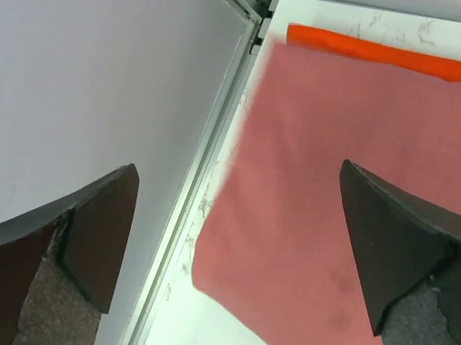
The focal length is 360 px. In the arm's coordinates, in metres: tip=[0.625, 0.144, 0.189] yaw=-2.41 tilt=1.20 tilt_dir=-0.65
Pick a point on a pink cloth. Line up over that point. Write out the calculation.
Pink cloth: at (274, 261)
Where the gripper would land: (309, 194)
Gap right in the picture ≈ -0.027 m
Gap up in the picture ≈ -0.043 m
Picture right, in the arm's axes = (cos(yaw), sin(yaw)) = (cos(-2.41), sin(-2.41)) = (-0.744, -0.668)
Picture up, in the arm's axes = (-sin(yaw), cos(yaw)) = (0.668, -0.744)
Move = gap right * picture right + gap up * picture up = -0.027 * (-0.744, -0.668) + (-0.043) * (0.668, -0.744) = (-0.009, 0.050) m
Goal = tip + move = (0.625, 0.144) + (-0.009, 0.050) = (0.616, 0.194) m
Length of the move = sqrt((-0.009)^2 + 0.050^2) = 0.051 m
Lined up already (within 0.02 m)? 0.051 >= 0.02, so no
